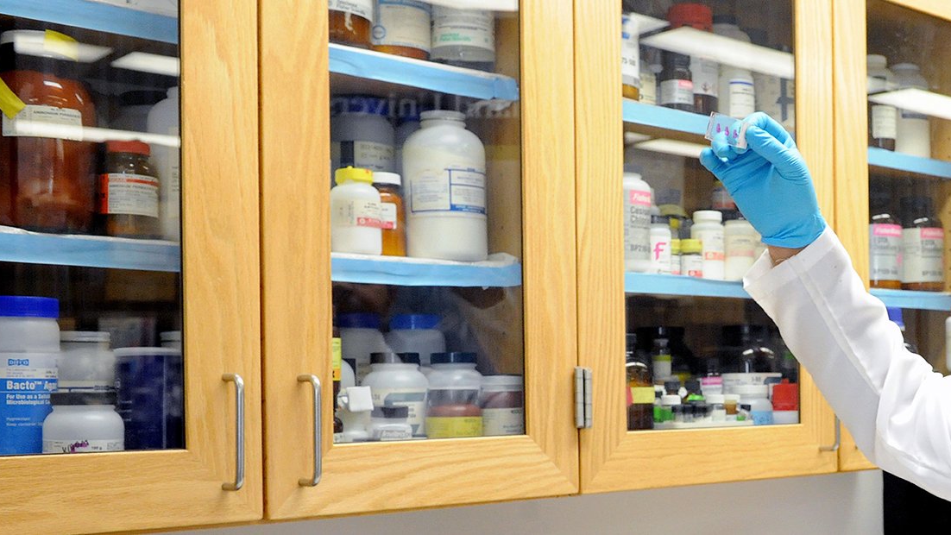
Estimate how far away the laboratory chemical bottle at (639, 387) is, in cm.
171.9
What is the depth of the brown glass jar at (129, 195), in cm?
124.5
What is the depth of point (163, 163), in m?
1.241
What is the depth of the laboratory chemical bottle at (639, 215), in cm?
175.3
